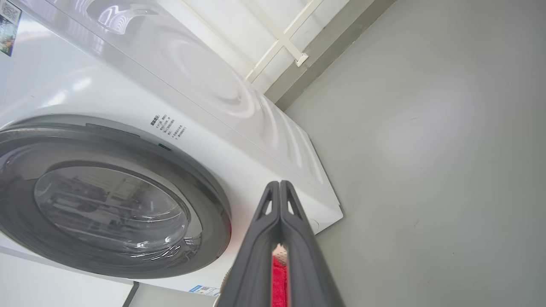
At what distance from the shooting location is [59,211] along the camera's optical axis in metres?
0.47

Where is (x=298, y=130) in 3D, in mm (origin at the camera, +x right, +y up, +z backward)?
(105, 162, -840)

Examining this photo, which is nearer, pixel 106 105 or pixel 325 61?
pixel 106 105

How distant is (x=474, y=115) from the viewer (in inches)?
18.38

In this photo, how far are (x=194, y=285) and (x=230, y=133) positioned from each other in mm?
618

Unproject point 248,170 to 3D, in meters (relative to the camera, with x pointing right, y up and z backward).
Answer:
(-0.048, 0.000, -0.421)

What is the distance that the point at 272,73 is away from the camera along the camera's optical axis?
134.6 centimetres

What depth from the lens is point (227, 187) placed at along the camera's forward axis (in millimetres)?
445

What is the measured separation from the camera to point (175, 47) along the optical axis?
0.46m

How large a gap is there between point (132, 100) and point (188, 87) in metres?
0.11

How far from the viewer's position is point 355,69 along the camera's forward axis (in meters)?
0.93

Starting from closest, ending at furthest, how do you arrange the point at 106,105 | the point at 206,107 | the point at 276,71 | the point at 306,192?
the point at 106,105, the point at 206,107, the point at 306,192, the point at 276,71

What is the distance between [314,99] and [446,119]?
2.119 ft

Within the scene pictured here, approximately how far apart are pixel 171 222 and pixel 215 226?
0.17m

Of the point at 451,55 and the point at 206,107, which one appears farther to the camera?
the point at 451,55

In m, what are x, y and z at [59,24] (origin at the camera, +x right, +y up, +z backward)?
(-0.278, 0.191, -0.254)

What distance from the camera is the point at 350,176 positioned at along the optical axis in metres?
0.66

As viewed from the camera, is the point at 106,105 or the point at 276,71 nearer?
the point at 106,105

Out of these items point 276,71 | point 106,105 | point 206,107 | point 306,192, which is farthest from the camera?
point 276,71

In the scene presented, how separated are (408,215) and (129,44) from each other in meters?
0.65

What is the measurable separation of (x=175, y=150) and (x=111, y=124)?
0.329 ft

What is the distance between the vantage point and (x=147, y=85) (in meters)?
0.31

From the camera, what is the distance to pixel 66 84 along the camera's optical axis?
28.8cm
